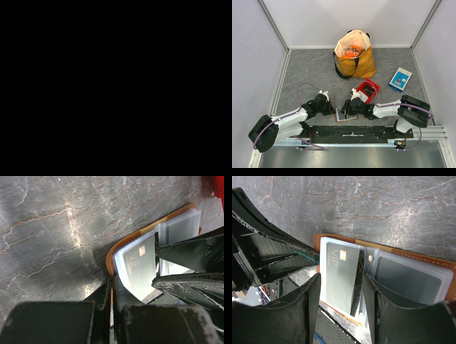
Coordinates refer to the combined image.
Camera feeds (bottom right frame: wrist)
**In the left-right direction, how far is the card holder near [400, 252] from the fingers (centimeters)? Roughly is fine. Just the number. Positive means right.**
+5

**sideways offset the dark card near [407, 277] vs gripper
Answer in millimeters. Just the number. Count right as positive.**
+57

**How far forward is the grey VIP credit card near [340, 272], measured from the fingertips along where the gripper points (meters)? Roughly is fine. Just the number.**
0.01

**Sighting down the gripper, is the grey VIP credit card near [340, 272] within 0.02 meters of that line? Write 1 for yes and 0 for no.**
1

